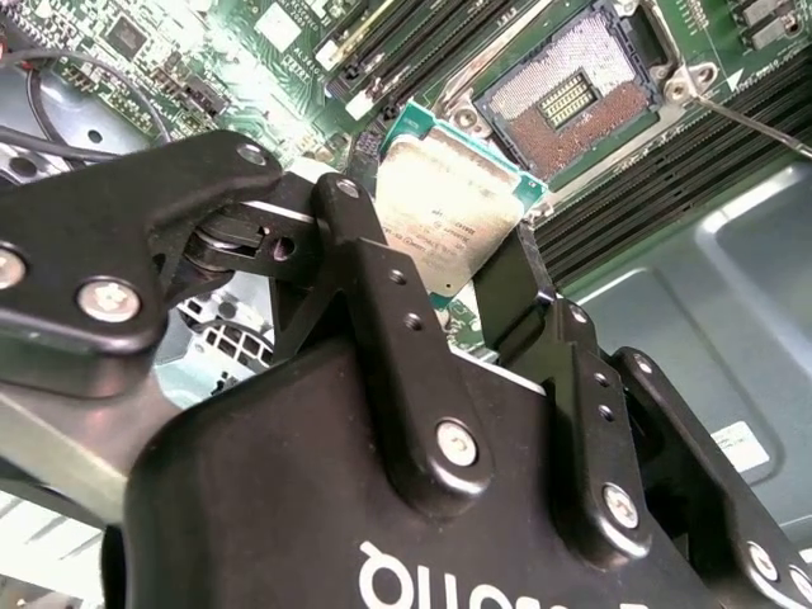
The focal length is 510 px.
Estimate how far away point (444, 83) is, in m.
0.201
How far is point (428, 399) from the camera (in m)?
0.072
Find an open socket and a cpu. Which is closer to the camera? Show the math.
Open socket: at (571, 93), depth: about 20.4 cm
Cpu: at (447, 204), depth: about 14.5 cm
Depths: 14.5 < 20.4
Closer to the camera: cpu
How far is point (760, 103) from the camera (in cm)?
20.8
